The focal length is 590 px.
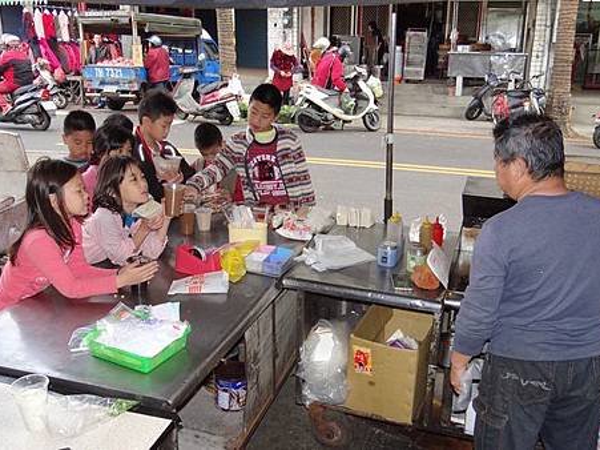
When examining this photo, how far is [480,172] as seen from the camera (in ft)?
25.7

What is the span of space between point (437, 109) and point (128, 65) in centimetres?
674

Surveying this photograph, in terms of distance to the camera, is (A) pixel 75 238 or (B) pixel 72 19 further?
(B) pixel 72 19

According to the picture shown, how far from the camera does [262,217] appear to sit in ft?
10.9

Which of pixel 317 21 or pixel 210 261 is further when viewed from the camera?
pixel 317 21

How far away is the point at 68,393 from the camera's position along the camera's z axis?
1868mm

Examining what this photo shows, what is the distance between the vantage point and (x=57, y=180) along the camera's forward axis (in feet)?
7.79

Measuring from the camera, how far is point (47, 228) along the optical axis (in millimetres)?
2352

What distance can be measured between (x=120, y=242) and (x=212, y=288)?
1.86 ft

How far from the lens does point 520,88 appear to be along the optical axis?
1084cm

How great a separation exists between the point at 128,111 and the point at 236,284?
39.2 feet

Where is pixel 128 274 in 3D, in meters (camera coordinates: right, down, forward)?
(-0.70, 0.20, 2.42)

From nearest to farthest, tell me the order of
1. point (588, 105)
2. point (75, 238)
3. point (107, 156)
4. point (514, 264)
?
point (514, 264)
point (75, 238)
point (107, 156)
point (588, 105)

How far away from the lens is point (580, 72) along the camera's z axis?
51.8 ft

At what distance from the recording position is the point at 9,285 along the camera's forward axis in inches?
95.8

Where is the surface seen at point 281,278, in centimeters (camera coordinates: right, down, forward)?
(-8, 24, 265)

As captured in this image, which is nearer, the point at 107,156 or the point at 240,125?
the point at 107,156

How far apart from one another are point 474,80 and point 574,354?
1316 centimetres

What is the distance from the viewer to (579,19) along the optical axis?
51.8 ft

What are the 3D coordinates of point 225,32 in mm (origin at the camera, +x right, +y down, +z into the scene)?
(-1623, -4191, 12947)

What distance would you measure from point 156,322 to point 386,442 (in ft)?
5.12

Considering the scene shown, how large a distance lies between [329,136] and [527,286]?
28.4 ft

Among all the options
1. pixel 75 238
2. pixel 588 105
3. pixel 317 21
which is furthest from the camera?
pixel 317 21
